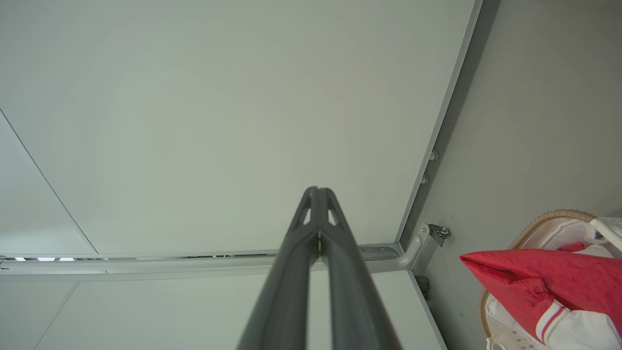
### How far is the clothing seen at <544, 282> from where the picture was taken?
I'd say 29.2cm.

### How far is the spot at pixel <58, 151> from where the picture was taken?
I'd say 60.4cm.

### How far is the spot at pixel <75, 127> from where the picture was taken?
I'd say 58.0cm.

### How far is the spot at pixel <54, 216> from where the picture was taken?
I'd say 70.8cm.

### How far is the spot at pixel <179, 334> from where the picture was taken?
I'd say 63.7cm.

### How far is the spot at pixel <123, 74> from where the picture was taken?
I'd say 52.8cm.

